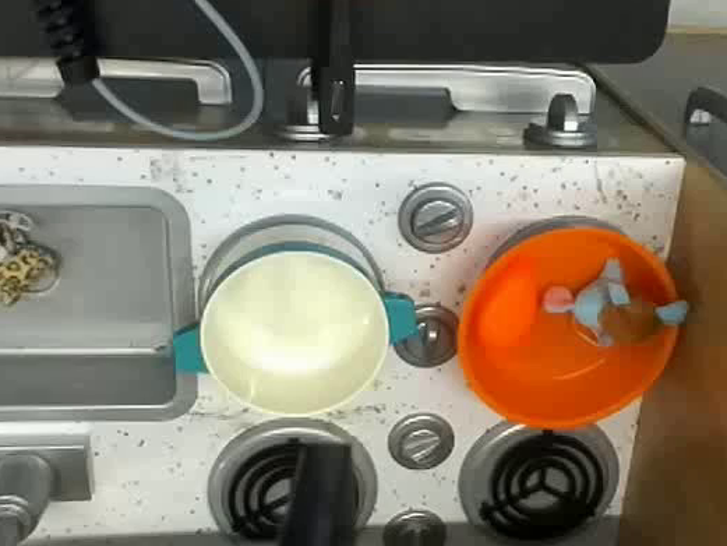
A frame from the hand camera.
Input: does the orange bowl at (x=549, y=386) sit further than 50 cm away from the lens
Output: yes
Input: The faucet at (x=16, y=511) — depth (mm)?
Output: 766
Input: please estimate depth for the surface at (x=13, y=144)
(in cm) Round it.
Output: 73
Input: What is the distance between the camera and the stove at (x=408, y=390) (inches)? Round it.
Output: 31
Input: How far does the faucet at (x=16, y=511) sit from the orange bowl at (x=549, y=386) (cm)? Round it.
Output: 40
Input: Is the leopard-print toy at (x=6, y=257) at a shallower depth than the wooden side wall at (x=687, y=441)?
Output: no
